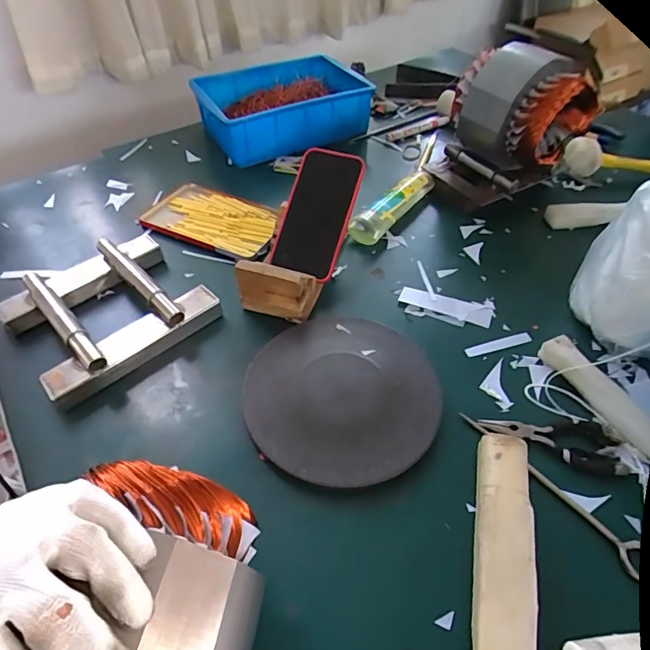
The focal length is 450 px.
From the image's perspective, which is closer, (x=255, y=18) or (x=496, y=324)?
(x=496, y=324)

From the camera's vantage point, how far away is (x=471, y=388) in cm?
47.0

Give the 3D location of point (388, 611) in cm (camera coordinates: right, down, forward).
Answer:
(4.8, 21.5, 33.9)

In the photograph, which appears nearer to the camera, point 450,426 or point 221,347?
point 450,426

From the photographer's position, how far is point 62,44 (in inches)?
32.92

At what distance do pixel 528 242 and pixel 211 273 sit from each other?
44.5 cm

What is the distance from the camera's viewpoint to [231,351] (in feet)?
1.673

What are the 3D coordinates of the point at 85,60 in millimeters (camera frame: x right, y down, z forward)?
(-468, -517, 879)

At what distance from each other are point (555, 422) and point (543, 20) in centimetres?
174.9

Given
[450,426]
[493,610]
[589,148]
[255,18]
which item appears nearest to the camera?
[493,610]

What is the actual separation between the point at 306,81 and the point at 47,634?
0.834 metres

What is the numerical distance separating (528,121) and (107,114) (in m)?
0.854

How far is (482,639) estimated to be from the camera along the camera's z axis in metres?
0.298

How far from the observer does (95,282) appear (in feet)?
1.854

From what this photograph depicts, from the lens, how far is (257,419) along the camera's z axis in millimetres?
432

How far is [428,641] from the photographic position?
324mm

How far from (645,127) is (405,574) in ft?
3.350

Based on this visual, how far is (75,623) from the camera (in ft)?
0.596

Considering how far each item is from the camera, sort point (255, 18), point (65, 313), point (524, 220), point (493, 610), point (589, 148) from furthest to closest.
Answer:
point (255, 18), point (589, 148), point (524, 220), point (65, 313), point (493, 610)

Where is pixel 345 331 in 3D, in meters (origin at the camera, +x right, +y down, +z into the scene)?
(0.024, 0.007, 0.507)

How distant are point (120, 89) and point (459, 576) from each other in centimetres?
108.5

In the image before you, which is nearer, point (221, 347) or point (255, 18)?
point (221, 347)

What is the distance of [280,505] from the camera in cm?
39.1
